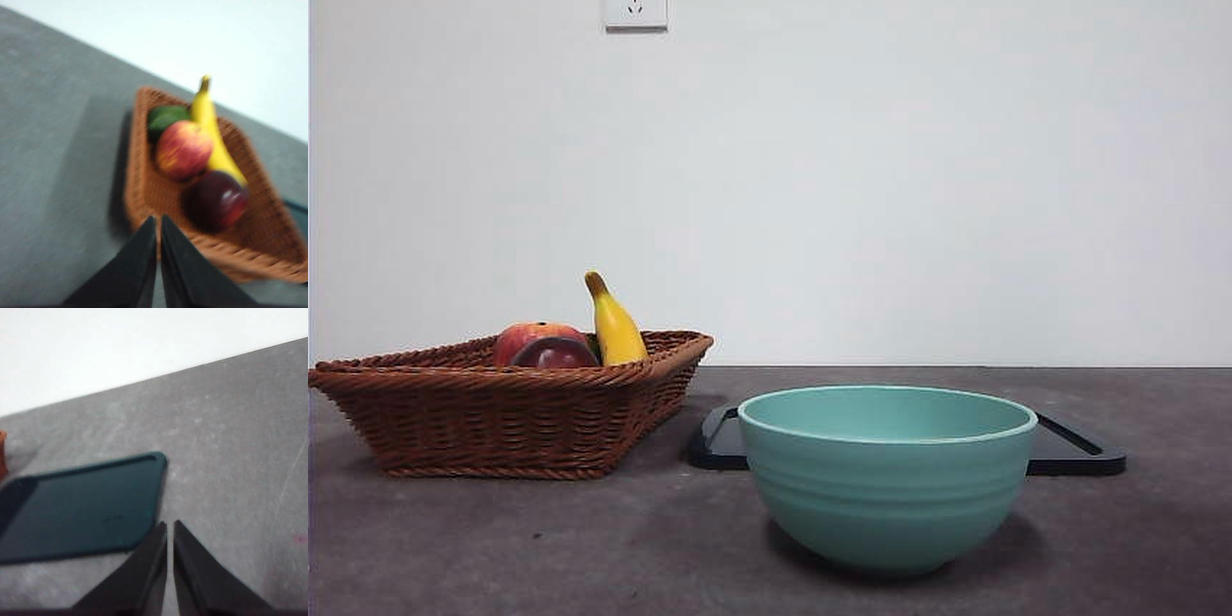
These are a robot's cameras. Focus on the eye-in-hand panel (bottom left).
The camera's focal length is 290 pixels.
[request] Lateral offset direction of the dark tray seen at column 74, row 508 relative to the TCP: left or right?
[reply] left
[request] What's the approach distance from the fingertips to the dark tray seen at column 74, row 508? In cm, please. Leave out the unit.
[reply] 21.4
